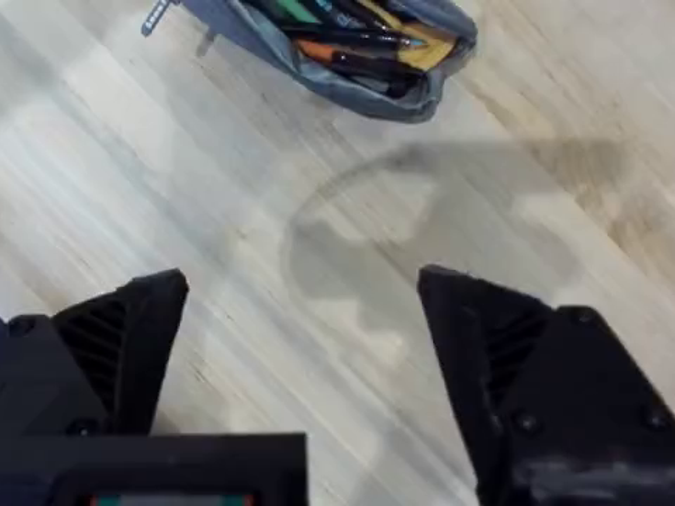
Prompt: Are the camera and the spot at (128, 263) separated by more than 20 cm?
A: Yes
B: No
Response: A: Yes

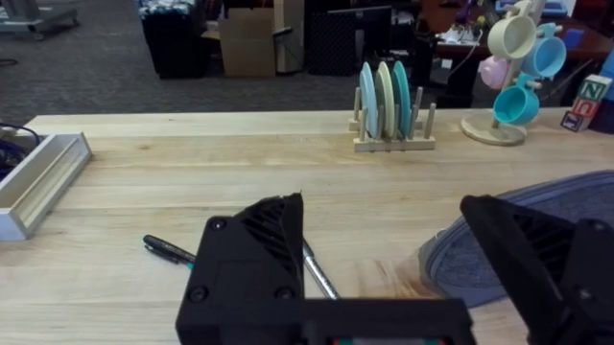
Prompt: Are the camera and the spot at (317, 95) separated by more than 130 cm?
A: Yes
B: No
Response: A: Yes

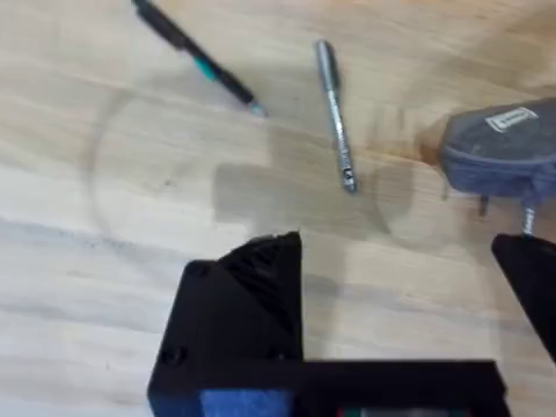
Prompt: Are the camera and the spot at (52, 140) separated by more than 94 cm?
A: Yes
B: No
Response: B: No

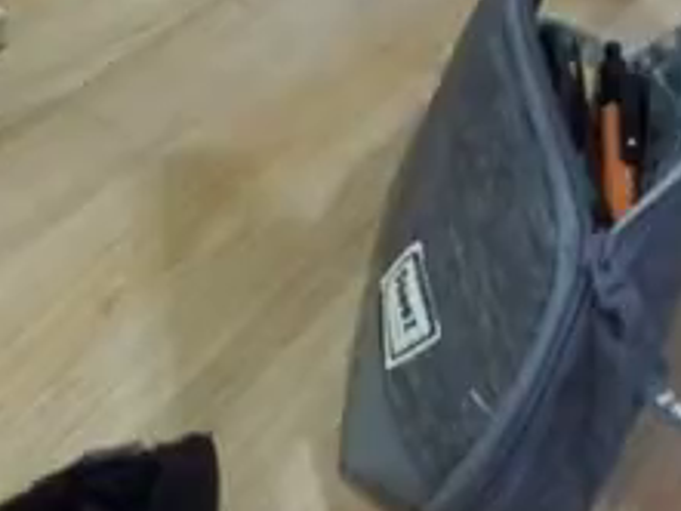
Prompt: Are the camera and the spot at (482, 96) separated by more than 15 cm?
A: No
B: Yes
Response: B: Yes

